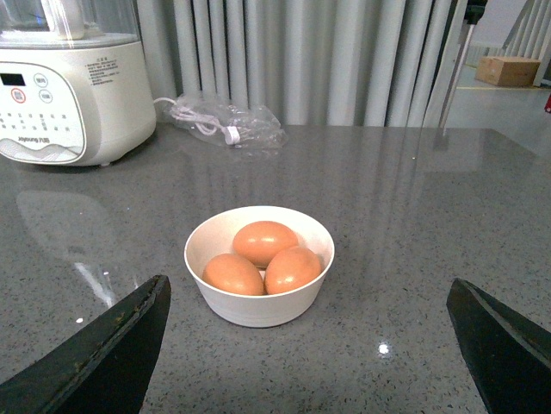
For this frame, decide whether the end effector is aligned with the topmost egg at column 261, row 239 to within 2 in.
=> nope
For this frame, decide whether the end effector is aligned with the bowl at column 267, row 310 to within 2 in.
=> nope
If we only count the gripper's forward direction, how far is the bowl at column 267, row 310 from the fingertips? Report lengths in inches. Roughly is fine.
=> 4 in
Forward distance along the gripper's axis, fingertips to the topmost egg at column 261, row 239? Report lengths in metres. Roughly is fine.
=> 0.17 m
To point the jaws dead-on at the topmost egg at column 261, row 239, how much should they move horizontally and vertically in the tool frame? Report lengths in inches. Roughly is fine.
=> left 1 in, down 4 in
